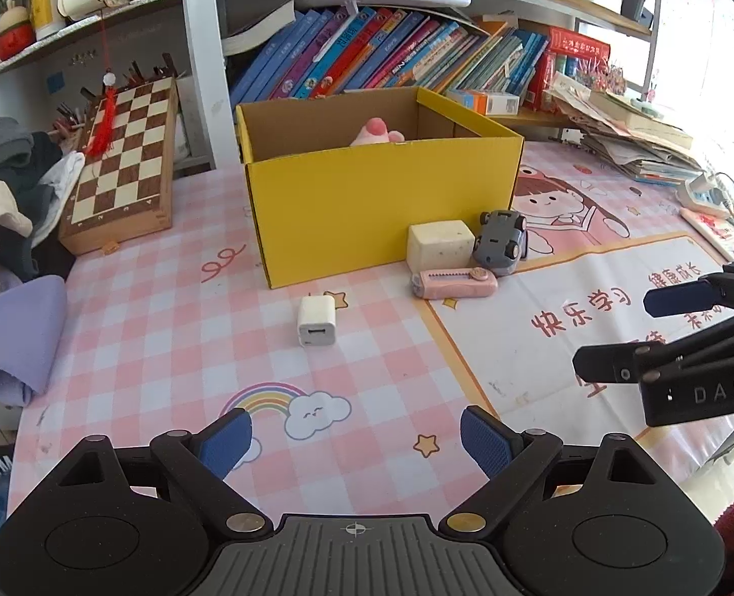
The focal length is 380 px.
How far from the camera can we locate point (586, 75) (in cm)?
64.4

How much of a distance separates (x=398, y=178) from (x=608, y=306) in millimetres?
230

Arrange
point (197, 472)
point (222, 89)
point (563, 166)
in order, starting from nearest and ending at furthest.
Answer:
point (197, 472)
point (222, 89)
point (563, 166)

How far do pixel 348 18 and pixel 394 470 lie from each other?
0.64 m

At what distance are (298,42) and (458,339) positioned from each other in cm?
53.9

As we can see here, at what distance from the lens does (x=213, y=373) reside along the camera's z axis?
25.6cm

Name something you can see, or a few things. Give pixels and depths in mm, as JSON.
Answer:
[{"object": "white charger cube", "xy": [316, 321], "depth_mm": 261}, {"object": "chessboard", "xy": [122, 160], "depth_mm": 383}, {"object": "pink plush toy", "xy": [377, 130], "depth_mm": 396}, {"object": "grey toy car", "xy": [501, 235], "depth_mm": 316}, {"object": "cream block", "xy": [440, 246], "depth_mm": 311}, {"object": "pink utility knife", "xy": [455, 283], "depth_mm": 306}]

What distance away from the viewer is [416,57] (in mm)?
574

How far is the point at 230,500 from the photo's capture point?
6.3 centimetres

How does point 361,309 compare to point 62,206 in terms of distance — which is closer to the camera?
point 361,309

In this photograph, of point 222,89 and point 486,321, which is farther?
point 222,89

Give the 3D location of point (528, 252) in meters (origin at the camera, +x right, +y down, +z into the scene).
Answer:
(0.155, -0.046, 0.338)

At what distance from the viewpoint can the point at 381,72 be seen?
0.58 meters

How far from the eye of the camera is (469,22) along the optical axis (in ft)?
1.80

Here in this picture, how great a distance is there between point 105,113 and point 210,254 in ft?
1.01

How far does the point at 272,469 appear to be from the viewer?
20.5 centimetres

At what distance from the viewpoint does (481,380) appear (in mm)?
254

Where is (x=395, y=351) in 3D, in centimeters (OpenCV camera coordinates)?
(2.1, 3.9, 27.3)
